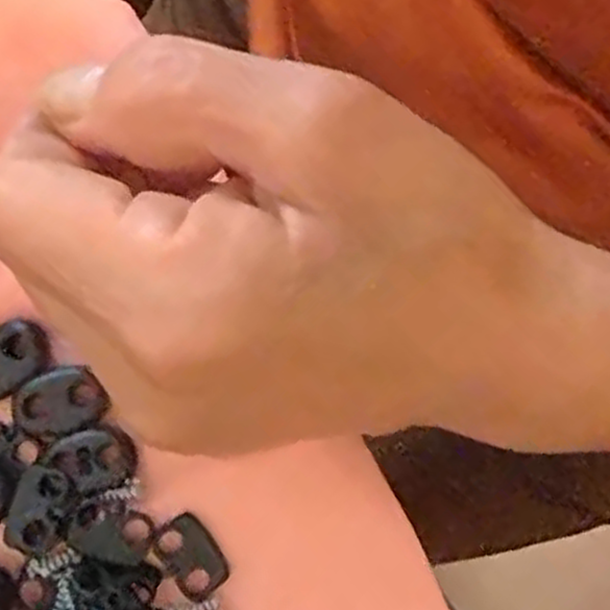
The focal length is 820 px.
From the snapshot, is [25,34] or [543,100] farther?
[543,100]

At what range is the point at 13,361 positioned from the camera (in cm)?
19.3

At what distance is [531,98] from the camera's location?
28.1 cm

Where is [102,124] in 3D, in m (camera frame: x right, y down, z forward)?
(-0.036, -0.032, 0.146)

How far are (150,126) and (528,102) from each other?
0.584 feet

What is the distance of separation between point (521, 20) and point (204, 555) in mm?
207

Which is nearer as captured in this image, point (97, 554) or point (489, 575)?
point (97, 554)

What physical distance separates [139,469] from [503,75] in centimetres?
18.6

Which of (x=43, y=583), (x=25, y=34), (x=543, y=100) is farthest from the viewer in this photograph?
(x=543, y=100)

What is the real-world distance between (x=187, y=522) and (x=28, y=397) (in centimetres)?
4.7

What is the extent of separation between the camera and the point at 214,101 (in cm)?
13.7

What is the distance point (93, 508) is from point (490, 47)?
20.2cm

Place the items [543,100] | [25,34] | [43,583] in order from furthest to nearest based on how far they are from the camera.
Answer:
[543,100], [25,34], [43,583]

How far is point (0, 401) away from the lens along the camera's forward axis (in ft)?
0.63

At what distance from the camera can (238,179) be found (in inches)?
5.67

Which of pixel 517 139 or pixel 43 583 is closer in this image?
pixel 43 583

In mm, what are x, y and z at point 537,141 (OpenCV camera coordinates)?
(80, -56, 278)

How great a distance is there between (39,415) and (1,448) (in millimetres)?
11

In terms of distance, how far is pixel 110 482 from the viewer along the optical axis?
188 mm

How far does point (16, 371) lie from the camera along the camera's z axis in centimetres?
19.3

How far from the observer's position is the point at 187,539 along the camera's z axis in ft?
0.61

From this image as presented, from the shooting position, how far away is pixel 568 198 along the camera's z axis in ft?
0.89

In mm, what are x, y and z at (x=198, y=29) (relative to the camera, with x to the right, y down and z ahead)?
(-51, -132, 392)
